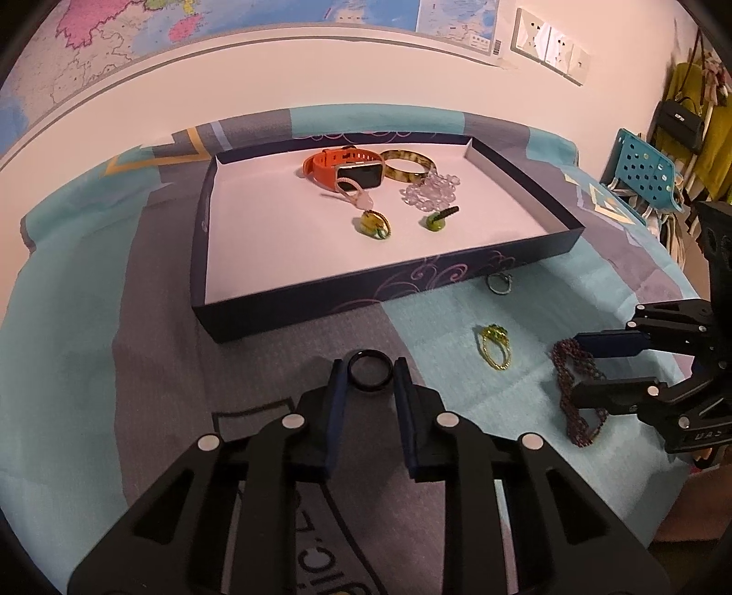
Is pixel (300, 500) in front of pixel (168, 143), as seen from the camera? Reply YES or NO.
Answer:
YES
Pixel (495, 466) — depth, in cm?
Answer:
6.3 centimeters
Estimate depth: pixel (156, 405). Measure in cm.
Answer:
10.5 centimeters
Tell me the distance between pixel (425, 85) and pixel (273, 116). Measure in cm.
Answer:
21.1 centimeters
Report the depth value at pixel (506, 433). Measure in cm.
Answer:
11.6 centimeters
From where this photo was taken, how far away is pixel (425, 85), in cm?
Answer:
30.5 centimeters
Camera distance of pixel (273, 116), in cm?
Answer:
26.4 centimeters
